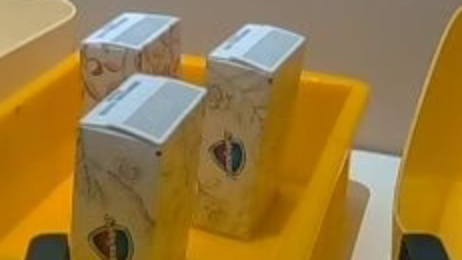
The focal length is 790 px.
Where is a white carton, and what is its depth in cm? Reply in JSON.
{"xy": [253, 71], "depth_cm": 37.7}
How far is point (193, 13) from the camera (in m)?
0.549
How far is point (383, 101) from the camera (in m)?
0.522
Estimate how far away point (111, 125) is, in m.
0.300
